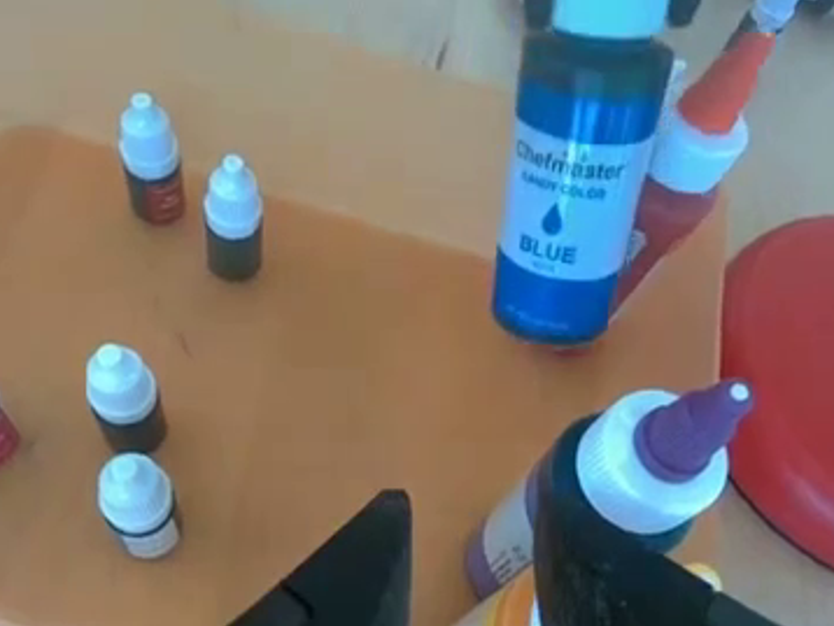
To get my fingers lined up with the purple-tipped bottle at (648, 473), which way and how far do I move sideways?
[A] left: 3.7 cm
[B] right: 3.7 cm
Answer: [B]
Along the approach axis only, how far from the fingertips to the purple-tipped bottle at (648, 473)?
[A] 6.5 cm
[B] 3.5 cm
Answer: [B]
